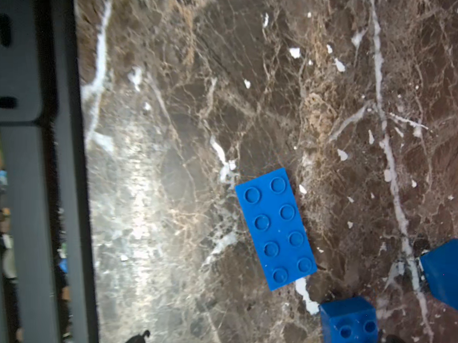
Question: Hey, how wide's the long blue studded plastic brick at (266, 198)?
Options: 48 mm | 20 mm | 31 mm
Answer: 31 mm

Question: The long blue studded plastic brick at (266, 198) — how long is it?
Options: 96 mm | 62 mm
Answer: 62 mm

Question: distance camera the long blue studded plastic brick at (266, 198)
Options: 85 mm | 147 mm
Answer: 147 mm

